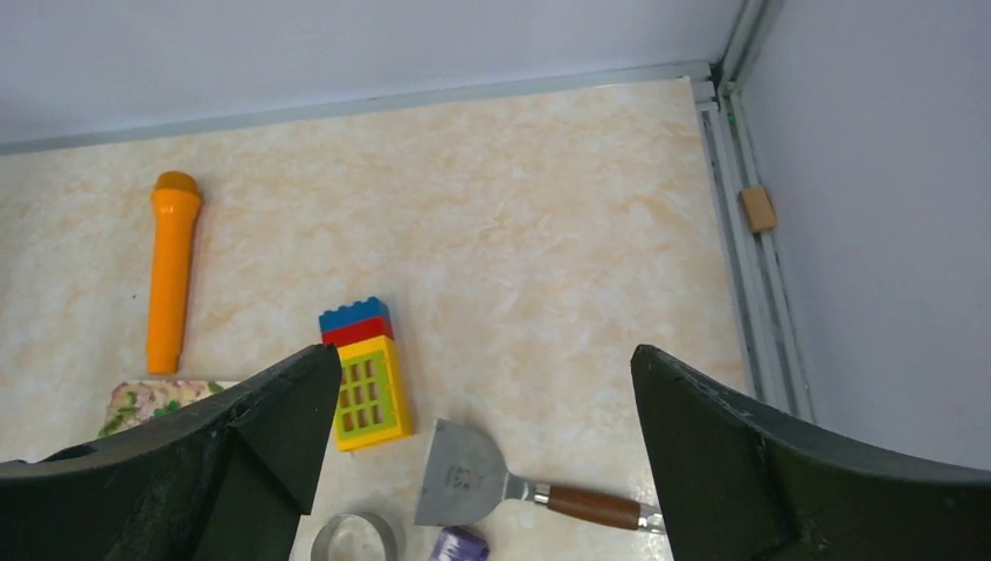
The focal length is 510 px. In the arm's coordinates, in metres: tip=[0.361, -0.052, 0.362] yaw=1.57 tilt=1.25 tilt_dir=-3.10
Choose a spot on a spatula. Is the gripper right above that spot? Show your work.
Spatula: pixel (469, 482)
Going straight down, the gripper lands at: (539, 443)
Error right in the image ≈ -0.065 m
Error up in the image ≈ -0.033 m
Image right, in the arm's axes = (cos(yaw), sin(yaw)) = (cos(1.57), sin(1.57)) = (0.001, 1.000)
Image up, in the arm's axes = (-sin(yaw), cos(yaw)) = (-1.000, 0.001)
Move = error right * image right + error up * image up = -0.065 * (0.001, 1.000) + (-0.033) * (-1.000, 0.001) = (0.033, -0.065) m
New position = tip + move = (0.361, -0.052) + (0.033, -0.065) = (0.394, -0.117) m
Length of the move = sqrt(0.033^2 + (-0.065)^2) = 0.073 m
Lined up (within 0.02 m)? 0.073 >= 0.02, so no
